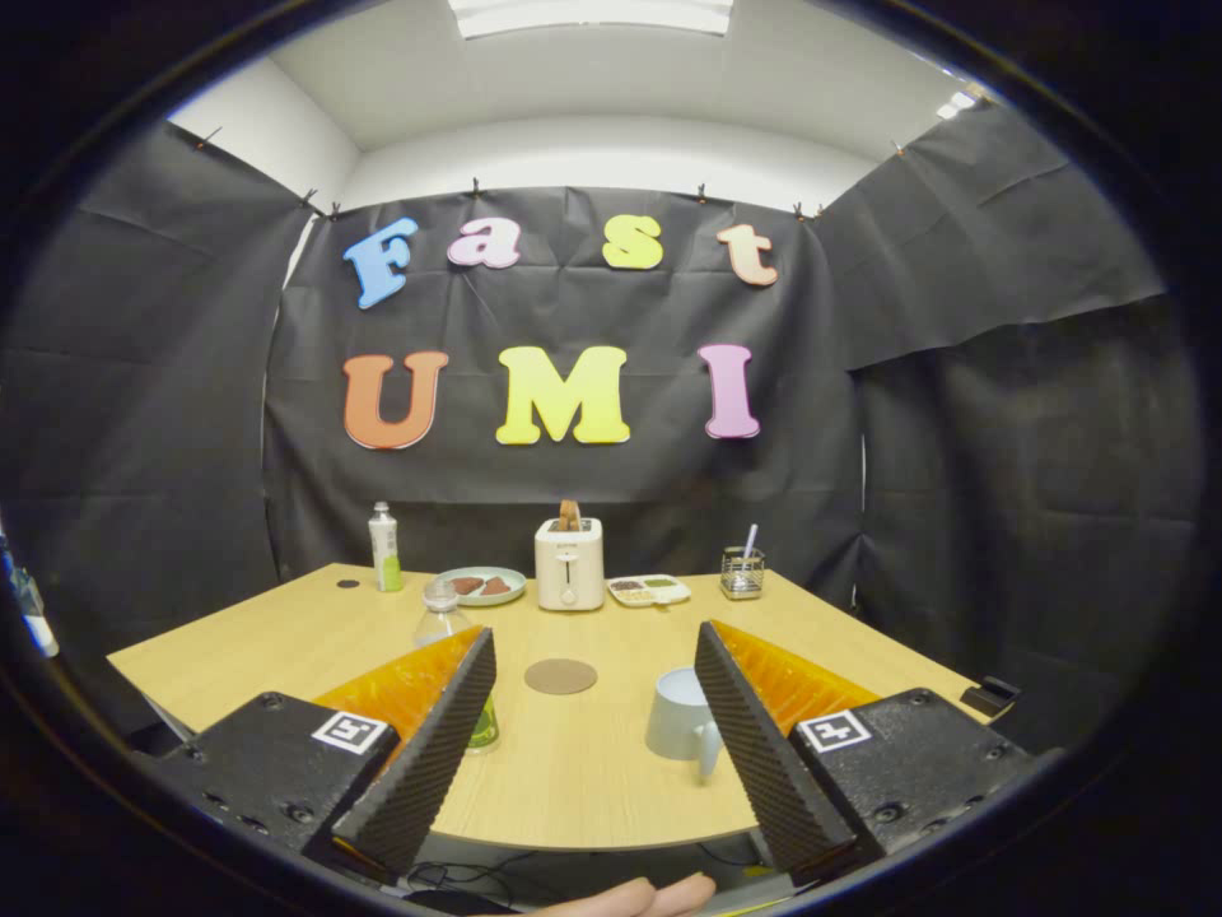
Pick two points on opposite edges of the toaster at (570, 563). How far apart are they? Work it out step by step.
Real span: about 12.4 cm
Opposite edges: (536, 565), (602, 563)
Span in the image = sqrt((602 - 536)^2 + (565 - 563)^2) = 66 px
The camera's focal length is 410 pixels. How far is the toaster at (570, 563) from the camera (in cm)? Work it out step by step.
Distance from the camera = focal length * real span / span in the image = 410 * 12.4 / 66 = 77.0 cm
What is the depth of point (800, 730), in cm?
6.5
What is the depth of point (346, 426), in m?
1.00
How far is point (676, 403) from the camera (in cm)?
108.5
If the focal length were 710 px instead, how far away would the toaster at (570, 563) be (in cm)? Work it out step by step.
Distance from the camera = focal length * real span / span in the image = 710 * 12.4 / 66 = 133.4 cm
